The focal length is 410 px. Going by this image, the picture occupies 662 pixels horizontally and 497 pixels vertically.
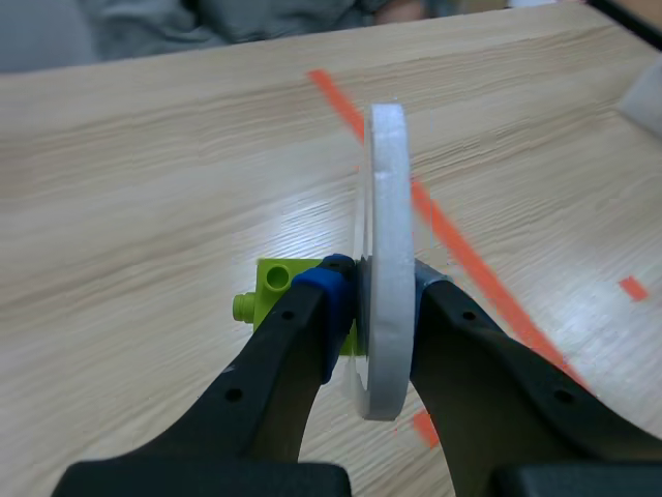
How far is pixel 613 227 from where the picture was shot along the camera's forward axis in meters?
0.36

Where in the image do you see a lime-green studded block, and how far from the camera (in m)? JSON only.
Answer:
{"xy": [271, 285], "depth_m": 0.158}

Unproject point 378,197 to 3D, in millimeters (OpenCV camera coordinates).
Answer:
(12, -16, 109)

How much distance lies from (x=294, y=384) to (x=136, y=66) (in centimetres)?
38.3

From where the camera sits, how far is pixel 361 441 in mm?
229

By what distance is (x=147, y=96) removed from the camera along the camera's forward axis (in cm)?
35.3

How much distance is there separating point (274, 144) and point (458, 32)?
0.33 meters

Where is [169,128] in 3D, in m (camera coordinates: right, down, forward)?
(-0.138, -0.106, 0.336)

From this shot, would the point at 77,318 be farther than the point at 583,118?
No

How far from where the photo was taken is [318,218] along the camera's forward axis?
311 mm

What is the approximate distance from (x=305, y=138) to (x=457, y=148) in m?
0.15

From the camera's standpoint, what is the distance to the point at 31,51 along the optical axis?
26.99 inches

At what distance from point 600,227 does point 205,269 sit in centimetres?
33.9

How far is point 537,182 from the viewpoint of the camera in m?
0.38

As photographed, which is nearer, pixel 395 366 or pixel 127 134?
pixel 395 366

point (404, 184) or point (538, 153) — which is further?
point (538, 153)

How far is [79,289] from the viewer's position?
0.25 m

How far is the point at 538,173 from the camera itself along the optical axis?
1.274ft
